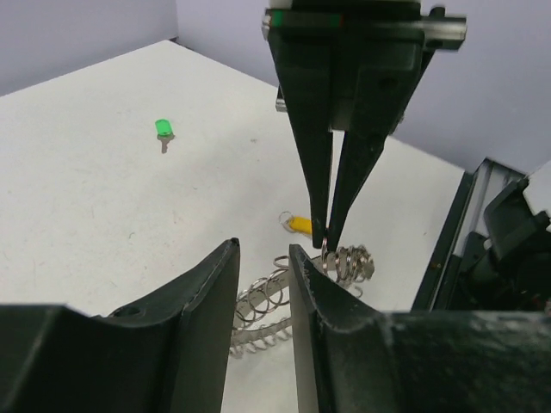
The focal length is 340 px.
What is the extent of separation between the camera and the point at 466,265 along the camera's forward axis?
425 millimetres

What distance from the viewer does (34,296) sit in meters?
0.336

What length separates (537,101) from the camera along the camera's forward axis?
1.687ft

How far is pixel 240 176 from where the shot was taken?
0.495 metres

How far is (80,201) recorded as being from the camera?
0.426 meters

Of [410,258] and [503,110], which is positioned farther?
[503,110]

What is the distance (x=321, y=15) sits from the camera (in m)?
0.132

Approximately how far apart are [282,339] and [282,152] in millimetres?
302

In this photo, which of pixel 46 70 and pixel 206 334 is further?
pixel 46 70

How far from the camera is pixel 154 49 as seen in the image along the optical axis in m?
0.744

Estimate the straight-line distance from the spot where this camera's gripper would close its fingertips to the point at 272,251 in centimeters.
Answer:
26.4

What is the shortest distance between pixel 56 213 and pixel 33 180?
2.95 inches

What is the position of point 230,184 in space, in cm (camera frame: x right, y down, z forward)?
(-6.1, -3.7, 48.1)

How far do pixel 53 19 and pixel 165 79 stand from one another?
203 mm

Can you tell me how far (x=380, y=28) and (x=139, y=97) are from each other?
22.49 inches

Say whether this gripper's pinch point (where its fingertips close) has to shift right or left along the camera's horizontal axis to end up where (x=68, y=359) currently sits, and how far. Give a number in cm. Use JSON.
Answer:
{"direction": "left", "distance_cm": 1.6}

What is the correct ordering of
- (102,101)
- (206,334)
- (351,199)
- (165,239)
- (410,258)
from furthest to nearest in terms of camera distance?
(102,101), (410,258), (165,239), (351,199), (206,334)

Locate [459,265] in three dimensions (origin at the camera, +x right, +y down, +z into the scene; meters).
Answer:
(0.238, 0.071, 0.430)

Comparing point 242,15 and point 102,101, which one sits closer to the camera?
point 102,101

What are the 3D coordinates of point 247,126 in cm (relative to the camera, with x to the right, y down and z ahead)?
(-4.5, -14.4, 58.3)

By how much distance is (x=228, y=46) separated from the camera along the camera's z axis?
2.509ft

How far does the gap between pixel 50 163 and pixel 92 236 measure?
0.153 metres

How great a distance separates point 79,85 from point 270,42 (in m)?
0.607

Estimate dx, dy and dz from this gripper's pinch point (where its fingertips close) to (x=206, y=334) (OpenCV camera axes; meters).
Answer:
(-0.012, 0.013, -0.066)

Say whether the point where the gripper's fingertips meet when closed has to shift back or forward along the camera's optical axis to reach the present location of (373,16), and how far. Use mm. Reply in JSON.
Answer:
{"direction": "back", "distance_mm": 18}

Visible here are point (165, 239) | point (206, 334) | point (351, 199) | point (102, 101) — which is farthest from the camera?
point (102, 101)

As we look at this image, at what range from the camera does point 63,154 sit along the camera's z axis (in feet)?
1.578
